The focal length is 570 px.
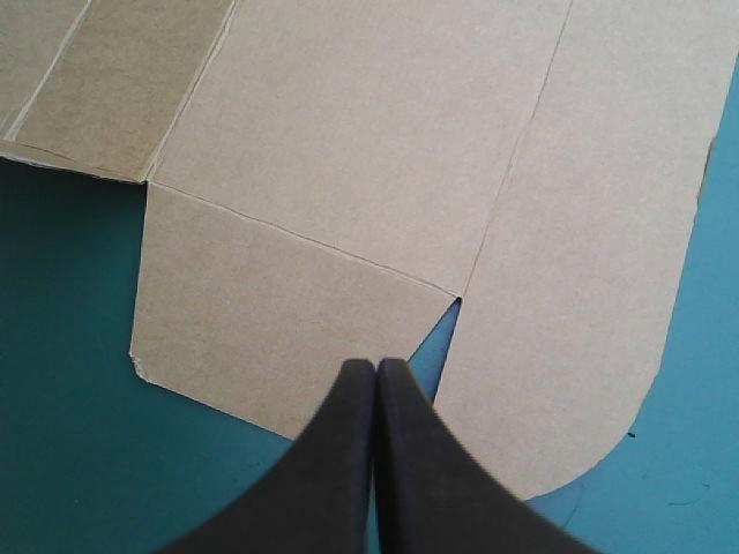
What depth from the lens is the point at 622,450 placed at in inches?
10.42

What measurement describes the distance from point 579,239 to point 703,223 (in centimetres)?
6.4

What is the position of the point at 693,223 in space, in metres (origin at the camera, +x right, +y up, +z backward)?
(0.163, 0.014, -0.289)

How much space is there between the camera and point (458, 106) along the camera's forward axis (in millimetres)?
302

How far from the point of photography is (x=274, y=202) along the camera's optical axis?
29.3 centimetres

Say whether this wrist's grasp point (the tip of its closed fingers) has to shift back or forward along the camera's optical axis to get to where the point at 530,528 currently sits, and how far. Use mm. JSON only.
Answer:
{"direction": "back", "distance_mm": 58}

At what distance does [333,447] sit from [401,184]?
21.9cm

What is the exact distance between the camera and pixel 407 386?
0.105 meters

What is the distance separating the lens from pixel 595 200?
0.290 metres

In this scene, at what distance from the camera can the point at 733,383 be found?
268 mm

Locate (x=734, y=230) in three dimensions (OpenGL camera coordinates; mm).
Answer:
(181, 10, -285)

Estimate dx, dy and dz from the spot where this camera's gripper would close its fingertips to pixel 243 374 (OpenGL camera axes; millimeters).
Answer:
(-61, -27, -150)

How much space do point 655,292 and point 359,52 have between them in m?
0.195

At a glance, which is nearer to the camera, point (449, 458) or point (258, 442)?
point (449, 458)

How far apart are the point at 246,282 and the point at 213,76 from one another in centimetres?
11.8

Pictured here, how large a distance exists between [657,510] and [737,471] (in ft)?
0.132

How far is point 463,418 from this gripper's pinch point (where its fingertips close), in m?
0.156

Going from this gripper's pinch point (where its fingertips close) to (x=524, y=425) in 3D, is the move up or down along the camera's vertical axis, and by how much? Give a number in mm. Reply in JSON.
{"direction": "down", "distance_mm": 48}

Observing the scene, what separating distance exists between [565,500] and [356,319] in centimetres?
12.5

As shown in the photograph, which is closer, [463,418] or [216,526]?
[216,526]

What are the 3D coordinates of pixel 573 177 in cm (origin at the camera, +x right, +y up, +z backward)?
(10.5, 3.7, -29.2)

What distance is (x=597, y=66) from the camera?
0.307 meters

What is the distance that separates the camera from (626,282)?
0.913ft

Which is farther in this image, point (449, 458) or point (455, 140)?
point (455, 140)

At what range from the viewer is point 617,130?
11.71 inches
